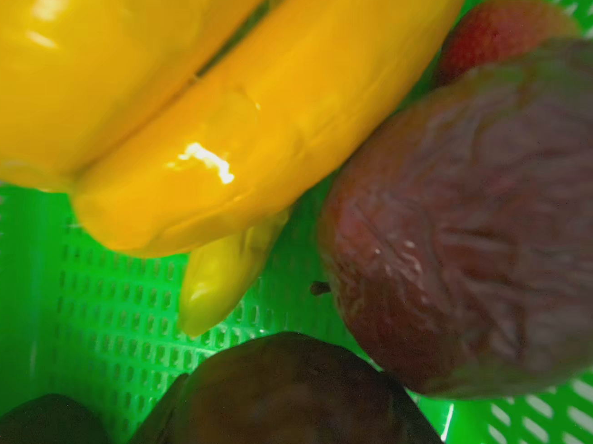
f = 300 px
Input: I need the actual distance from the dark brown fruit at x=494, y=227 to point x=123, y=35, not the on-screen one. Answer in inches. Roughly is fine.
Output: 3
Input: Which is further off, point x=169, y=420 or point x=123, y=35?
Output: point x=169, y=420
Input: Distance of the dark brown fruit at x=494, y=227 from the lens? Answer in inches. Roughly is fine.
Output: 2
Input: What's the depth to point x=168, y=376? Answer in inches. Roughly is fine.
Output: 5
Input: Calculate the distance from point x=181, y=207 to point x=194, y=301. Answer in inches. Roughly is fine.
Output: 2
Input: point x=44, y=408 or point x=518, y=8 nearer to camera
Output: point x=518, y=8
